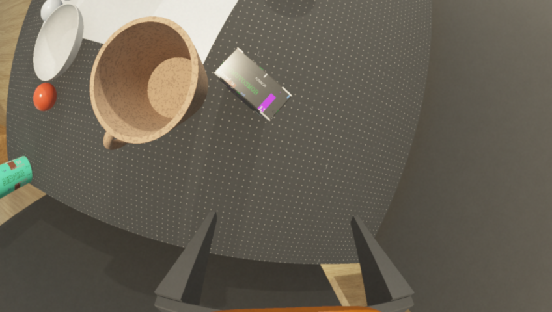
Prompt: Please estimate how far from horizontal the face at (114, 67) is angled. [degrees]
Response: 85

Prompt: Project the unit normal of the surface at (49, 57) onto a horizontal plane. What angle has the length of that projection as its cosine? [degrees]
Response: 49

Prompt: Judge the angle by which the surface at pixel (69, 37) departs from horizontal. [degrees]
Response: 0

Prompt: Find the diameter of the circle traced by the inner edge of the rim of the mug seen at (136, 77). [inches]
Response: 4

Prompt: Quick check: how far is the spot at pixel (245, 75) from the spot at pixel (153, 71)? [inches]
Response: 6

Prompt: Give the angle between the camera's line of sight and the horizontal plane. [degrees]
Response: 73

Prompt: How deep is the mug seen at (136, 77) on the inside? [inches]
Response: 4

